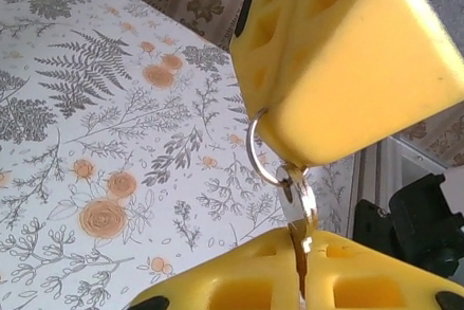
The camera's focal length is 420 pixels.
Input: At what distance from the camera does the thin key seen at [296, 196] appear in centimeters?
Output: 9
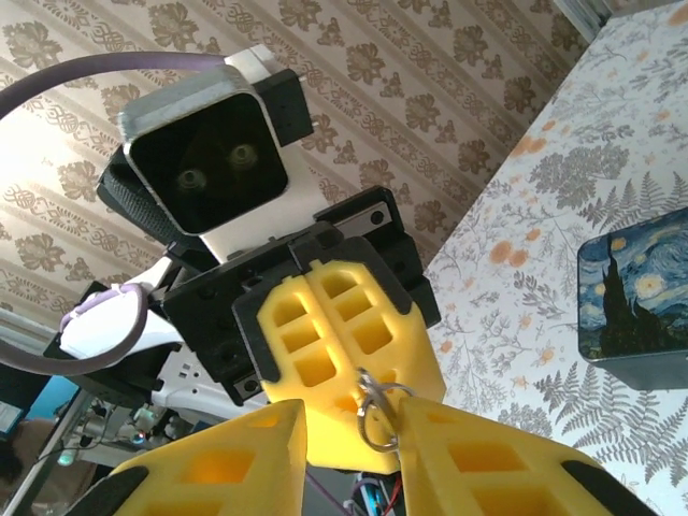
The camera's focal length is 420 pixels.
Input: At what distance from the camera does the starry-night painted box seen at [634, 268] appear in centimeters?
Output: 36
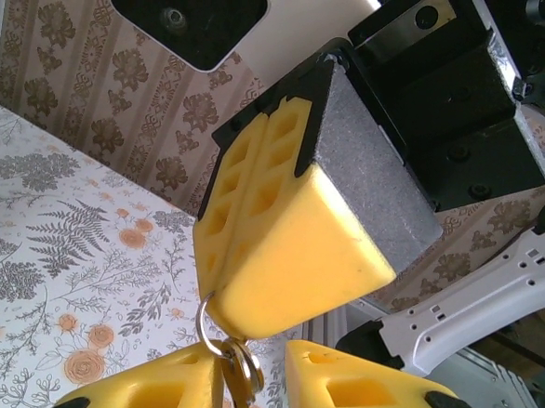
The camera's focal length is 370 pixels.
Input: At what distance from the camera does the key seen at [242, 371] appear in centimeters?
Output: 8
